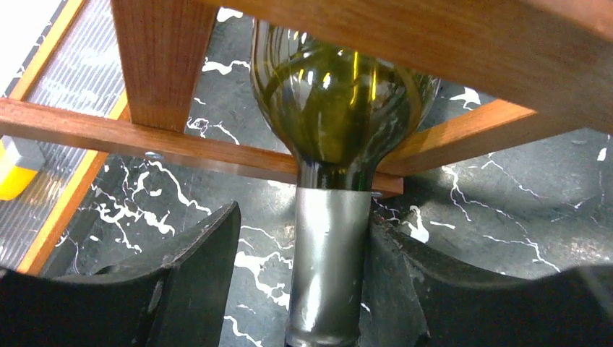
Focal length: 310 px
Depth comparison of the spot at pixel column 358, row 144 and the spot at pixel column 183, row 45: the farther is the spot at pixel column 358, row 144.
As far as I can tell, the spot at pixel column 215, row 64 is 9.8 inches from the camera.
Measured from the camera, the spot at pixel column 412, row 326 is 2.9 inches away.
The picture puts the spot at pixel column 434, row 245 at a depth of 6.0 inches.
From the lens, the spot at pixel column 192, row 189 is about 8.8 inches away.
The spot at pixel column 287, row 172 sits 5.3 inches from the camera.
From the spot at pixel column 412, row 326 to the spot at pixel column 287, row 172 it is 3.1 inches.
